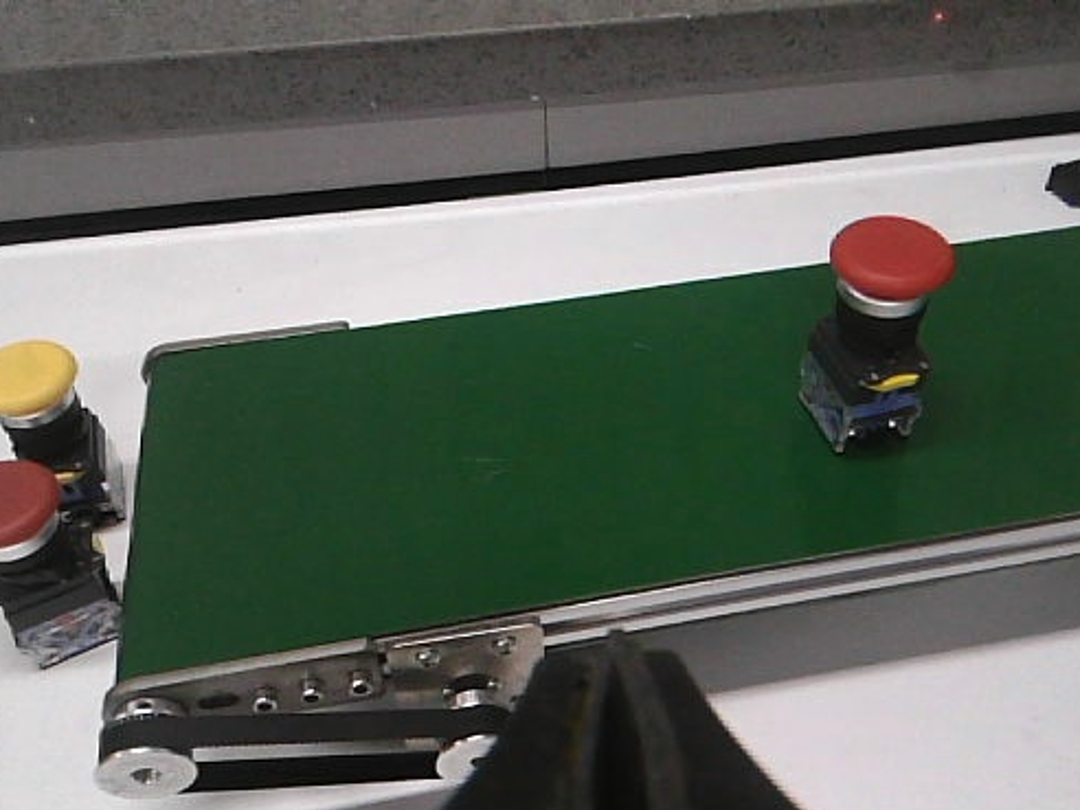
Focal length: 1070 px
> Pushing the red button located at (890, 257) leftward: does that bring it nearer the image centre? Format: JSON
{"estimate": "yes"}
> Starting at the yellow button located at (20, 378) in the picture, which horizontal direction leads toward the red button located at (890, 257), left or right? Format: JSON
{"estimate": "right"}
